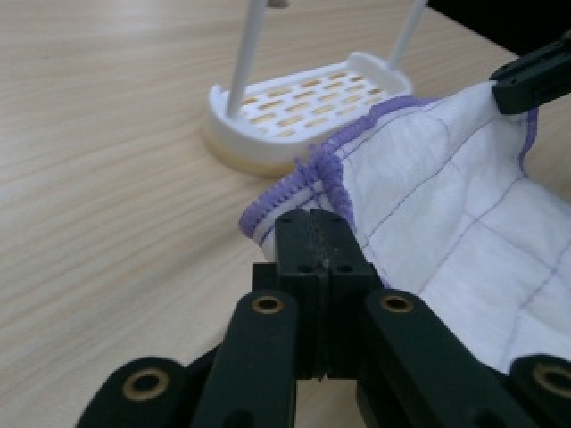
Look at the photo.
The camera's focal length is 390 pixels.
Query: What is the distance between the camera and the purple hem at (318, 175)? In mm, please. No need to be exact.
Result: around 145 millimetres
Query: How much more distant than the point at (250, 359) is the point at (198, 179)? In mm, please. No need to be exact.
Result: around 143 millimetres
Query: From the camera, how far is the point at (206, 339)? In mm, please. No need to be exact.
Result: around 145 millimetres
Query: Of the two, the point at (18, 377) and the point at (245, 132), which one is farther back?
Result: the point at (245, 132)
